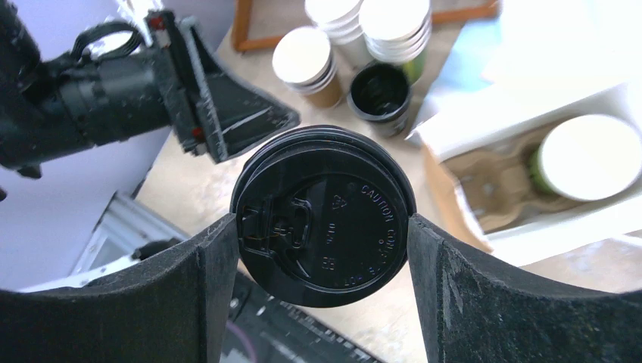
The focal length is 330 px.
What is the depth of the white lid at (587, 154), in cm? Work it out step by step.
True size ≈ 9.0 cm
Edges: (587, 115), (587, 201)
Size in the image = 201 − 115 = 86 px
Distance from the camera = focal length × true size / size in the image = 330 × 9.0 / 86 = 34.5 cm
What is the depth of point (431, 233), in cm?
11.5
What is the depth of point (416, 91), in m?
0.555
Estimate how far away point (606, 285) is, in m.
0.419
